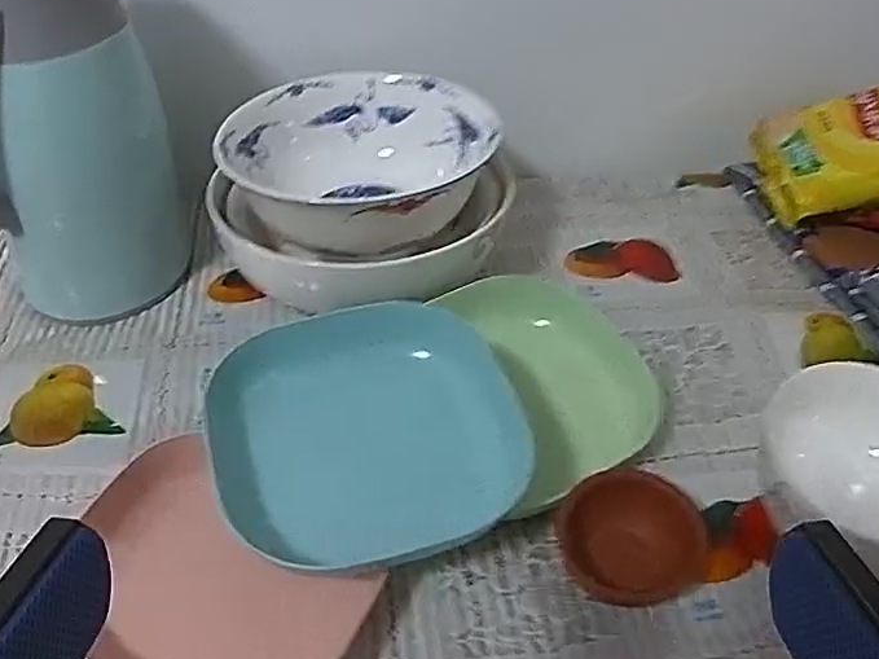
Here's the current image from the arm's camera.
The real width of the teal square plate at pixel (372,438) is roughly 5.7 inches.
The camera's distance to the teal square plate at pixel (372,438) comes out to 14.9 inches.
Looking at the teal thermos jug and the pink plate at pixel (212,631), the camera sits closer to the pink plate.
